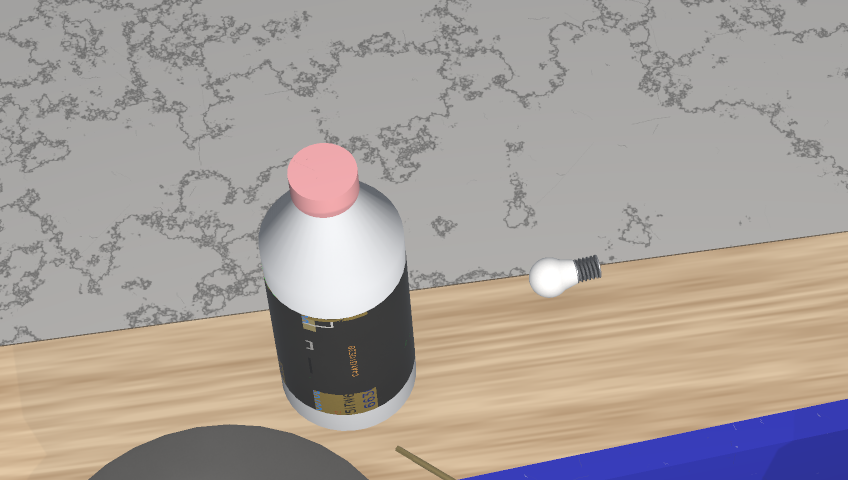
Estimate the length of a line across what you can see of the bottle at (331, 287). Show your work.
True span ≈ 6.3 cm
Endpoints: (267, 298), (407, 275)
Span in the image = √((407 − 267)² + (298 − 275)²) = 142 px
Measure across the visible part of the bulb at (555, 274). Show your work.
True span ≈ 3.5 cm
Endpoints: (530, 283), (598, 261)
Span in the image = √((598 − 530)² + (283 − 261)²) = 71 px
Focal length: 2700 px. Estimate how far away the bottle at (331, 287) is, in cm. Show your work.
Distance from the camera = focal length × true span ÷ span in the image = 2700 × 6.3 ÷ 142 = 119.8 cm
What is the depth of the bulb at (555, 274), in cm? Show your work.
Distance from the camera = focal length × true span ÷ span in the image = 2700 × 3.5 ÷ 71 = 133.1 cm
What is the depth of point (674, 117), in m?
2.190
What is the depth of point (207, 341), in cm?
130.1
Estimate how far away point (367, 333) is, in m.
1.204
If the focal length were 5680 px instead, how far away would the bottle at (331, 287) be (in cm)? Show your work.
Distance from the camera = focal length × true span ÷ span in the image = 5680 × 6.3 ÷ 142 = 252.0 cm
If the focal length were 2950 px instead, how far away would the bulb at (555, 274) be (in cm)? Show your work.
Distance from the camera = focal length × true span ÷ span in the image = 2950 × 3.5 ÷ 71 = 145.4 cm
